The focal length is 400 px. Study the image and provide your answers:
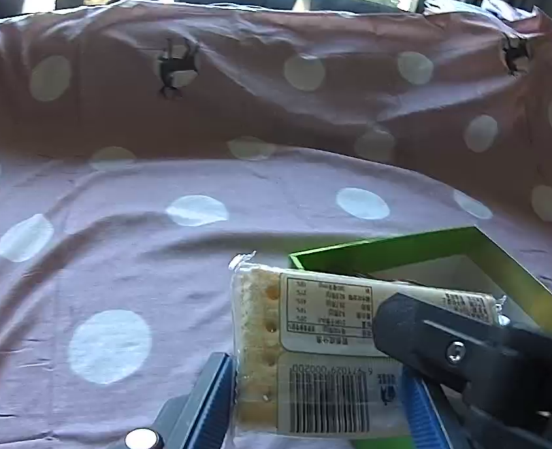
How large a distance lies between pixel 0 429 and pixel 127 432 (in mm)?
98

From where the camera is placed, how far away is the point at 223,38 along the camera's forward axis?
58.1 centimetres

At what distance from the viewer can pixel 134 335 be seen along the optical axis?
293 millimetres

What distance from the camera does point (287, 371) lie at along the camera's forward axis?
0.110 meters

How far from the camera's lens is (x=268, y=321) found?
0.388ft

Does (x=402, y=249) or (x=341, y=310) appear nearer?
(x=341, y=310)

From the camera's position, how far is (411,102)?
0.618 meters

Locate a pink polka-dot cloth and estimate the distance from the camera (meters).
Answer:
[64, 240], 0.354 meters

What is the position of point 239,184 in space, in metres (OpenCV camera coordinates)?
(-0.046, -0.050, 0.501)

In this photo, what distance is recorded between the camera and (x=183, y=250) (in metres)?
0.380

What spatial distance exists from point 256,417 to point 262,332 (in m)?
0.025

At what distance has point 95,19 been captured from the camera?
51.9 centimetres

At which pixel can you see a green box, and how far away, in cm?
[390, 253], 33.0 cm

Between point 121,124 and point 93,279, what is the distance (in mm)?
299

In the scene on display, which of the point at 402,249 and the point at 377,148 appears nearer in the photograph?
the point at 402,249

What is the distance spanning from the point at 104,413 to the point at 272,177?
14.30 inches

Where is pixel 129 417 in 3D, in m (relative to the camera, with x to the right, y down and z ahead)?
(-0.102, 0.125, 0.234)

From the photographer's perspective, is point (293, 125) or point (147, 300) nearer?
point (147, 300)

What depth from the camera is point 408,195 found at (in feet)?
1.771
